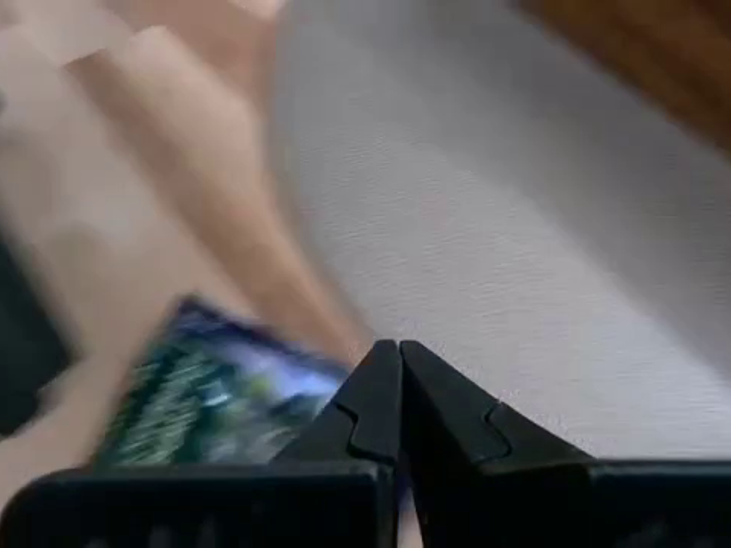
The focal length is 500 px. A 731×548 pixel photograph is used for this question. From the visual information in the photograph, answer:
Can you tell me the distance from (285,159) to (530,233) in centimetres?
8.2

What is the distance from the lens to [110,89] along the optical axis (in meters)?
0.185

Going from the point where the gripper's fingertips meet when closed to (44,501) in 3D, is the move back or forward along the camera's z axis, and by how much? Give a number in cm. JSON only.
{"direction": "back", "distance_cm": 7.4}

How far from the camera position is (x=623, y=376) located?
5.00 inches

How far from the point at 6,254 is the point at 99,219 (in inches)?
2.45

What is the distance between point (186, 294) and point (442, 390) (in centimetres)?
8.7

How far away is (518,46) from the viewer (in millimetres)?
198

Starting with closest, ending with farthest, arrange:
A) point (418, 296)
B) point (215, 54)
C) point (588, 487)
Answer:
point (588, 487) < point (418, 296) < point (215, 54)

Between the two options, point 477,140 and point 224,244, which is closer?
point 224,244

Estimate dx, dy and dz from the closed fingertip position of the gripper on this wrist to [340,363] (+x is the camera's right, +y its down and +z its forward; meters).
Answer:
(-0.015, 0.004, 0.019)

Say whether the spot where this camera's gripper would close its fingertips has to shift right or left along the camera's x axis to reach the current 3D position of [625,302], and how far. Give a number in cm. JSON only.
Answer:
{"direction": "right", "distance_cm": 6.3}

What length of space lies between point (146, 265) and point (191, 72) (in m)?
0.088

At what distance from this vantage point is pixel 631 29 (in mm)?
171

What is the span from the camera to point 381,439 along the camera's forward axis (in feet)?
0.213

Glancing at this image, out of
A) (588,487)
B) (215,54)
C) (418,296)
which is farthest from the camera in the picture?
(215,54)

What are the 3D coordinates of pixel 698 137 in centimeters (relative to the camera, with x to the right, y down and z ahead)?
(11.3, -4.6, 17.0)

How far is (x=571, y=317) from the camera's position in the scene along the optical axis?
136mm

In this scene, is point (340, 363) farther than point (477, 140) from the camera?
No

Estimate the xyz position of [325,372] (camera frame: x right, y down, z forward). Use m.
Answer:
(-0.010, 0.025, 0.127)

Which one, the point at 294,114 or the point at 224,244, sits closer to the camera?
the point at 224,244

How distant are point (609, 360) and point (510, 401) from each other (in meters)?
0.029

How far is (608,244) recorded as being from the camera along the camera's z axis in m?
0.148

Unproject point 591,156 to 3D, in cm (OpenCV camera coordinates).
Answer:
(7.5, -3.9, 16.7)

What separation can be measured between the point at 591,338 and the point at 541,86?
0.102 m

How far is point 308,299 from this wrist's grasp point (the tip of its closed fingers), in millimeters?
40

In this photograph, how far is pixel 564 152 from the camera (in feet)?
0.550

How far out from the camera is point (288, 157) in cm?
16.6
